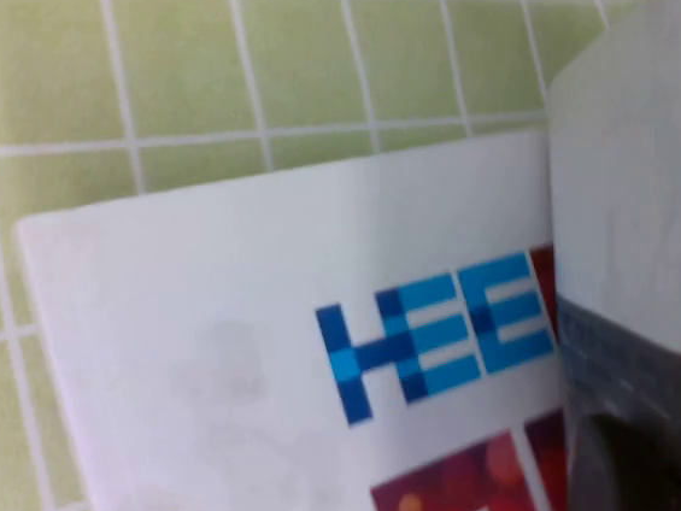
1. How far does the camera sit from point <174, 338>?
0.170 m.
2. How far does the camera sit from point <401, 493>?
0.184 m.
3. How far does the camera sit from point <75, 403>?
0.160 m.
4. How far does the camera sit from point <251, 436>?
0.172 m.
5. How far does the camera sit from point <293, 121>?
0.245 m.
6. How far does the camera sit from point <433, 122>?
0.265 m.
